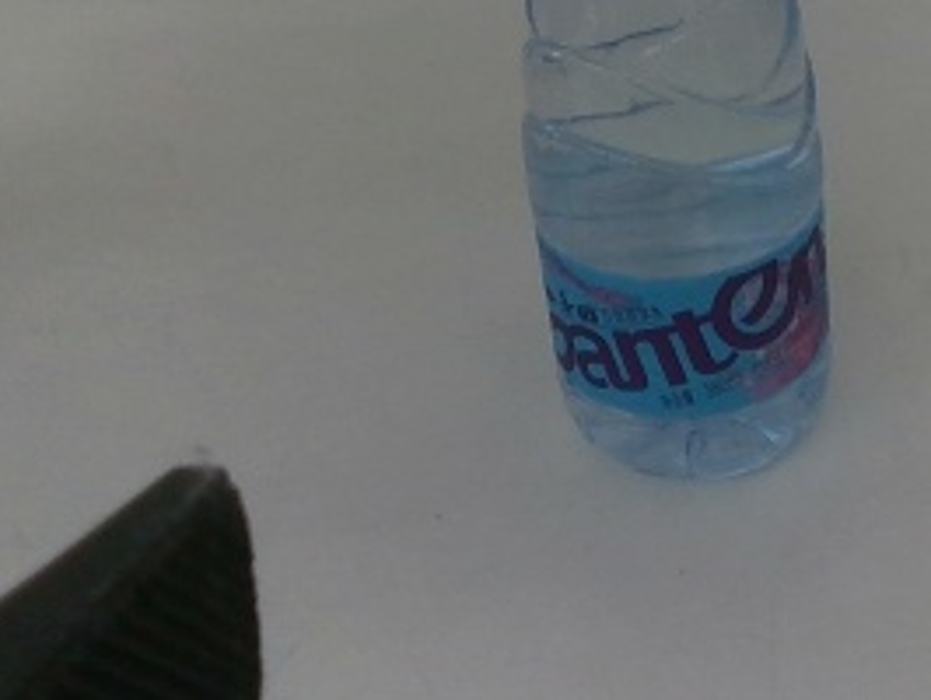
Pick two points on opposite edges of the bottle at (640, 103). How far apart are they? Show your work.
True size ~ 6.1 cm
Edges: (527, 115), (813, 86)
Size in pixels = sqrt((813 - 527)**2 + (115 - 86)**2) = 287 px
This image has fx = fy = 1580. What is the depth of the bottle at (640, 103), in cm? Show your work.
Depth = focal length * true size / size in pixels = 1580 * 6.1 / 287 = 33.6 cm
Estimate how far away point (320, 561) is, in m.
0.352
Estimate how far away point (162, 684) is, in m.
0.099
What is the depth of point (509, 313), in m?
0.428
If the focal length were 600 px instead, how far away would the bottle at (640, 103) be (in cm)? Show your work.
Depth = focal length * true size / size in pixels = 600 * 6.1 / 287 = 12.8 cm
